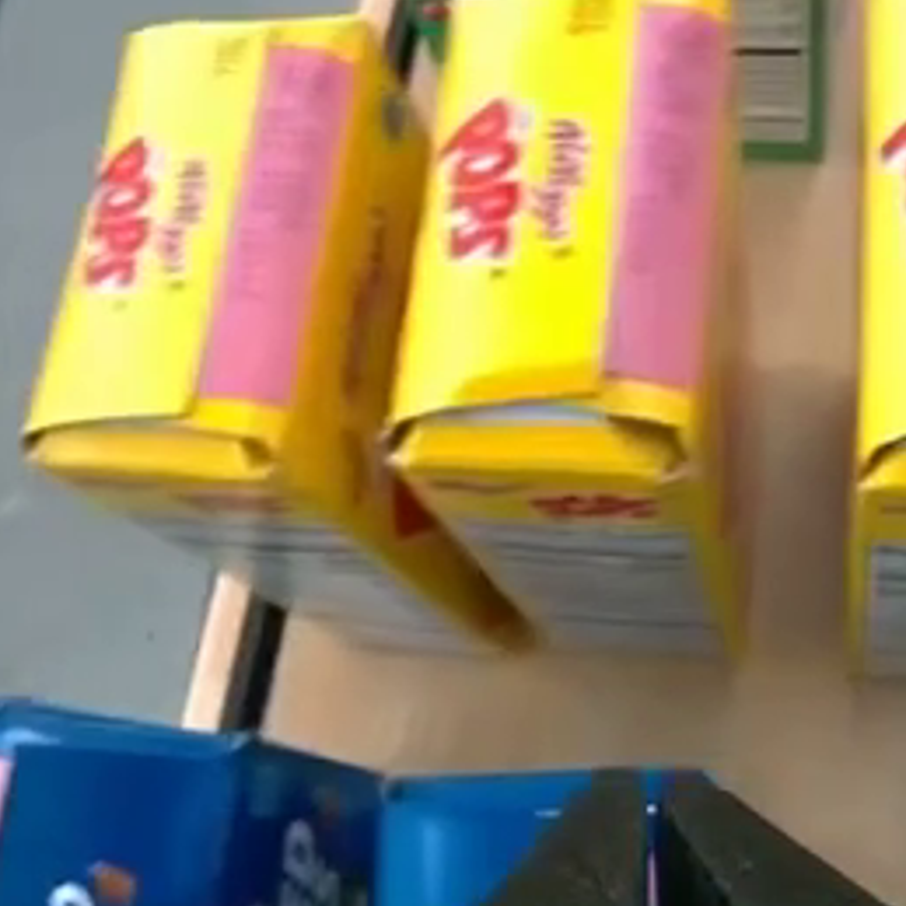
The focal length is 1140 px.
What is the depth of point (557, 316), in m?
0.140
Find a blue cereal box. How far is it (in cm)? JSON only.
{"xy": [152, 883], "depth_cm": 13.8}
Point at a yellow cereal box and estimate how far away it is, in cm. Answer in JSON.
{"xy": [554, 428], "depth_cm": 14.2}
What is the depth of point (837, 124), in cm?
27.7
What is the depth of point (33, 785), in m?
0.143
